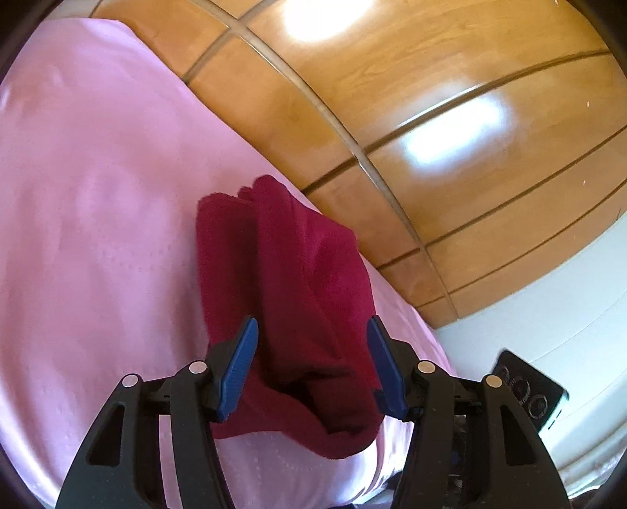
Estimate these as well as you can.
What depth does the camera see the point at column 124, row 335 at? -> 12.5 cm
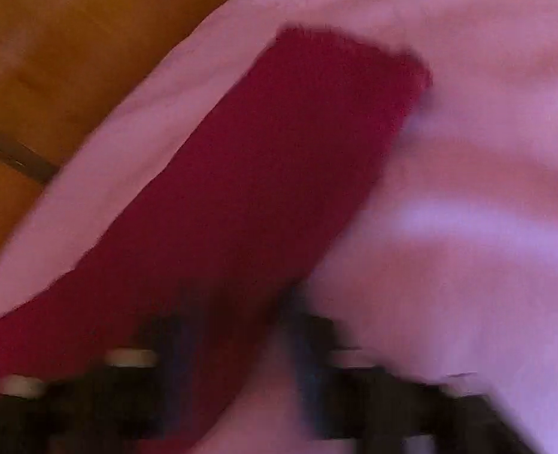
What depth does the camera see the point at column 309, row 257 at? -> 12.1 cm
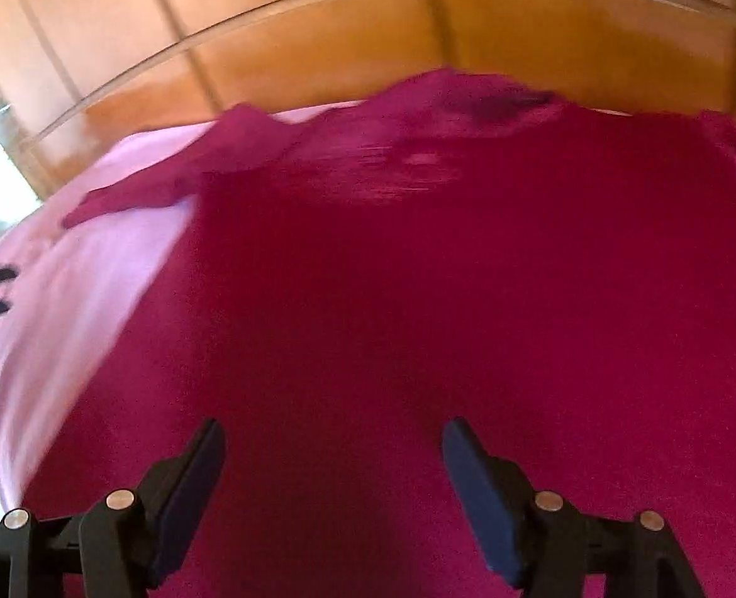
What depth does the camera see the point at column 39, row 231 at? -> 43.7 cm
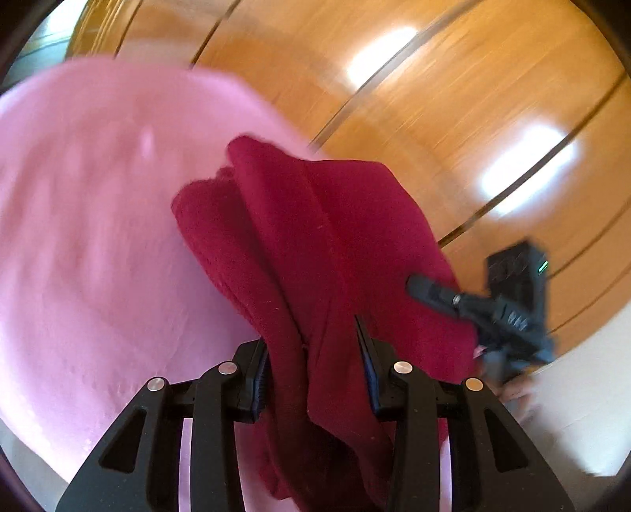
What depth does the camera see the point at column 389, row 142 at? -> 48.5 cm
